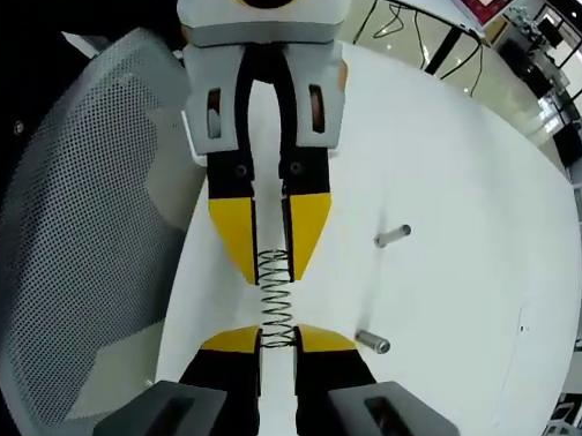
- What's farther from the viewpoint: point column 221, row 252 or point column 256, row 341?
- Point column 221, row 252
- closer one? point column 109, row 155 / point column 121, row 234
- Point column 109, row 155
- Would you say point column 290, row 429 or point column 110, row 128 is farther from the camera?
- Point column 290, row 429
